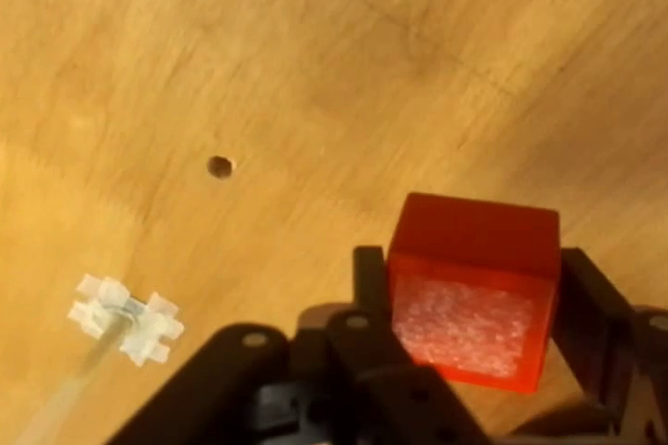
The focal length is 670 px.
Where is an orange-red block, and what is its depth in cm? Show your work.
Pixel: (473, 261)
Opposite edges: (458, 380), (482, 201)
Size in the image = sqrt((482 - 458)^2 + (380 - 201)^2) = 181 px
Actual size: about 4.2 cm
Depth = focal length * actual size / size in the image = 670 * 4.2 / 181 = 15.5 cm
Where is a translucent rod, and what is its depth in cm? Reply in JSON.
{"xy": [40, 429], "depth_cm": 23.8}
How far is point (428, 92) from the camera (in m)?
0.211
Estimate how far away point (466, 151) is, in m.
0.220
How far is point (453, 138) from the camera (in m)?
0.218
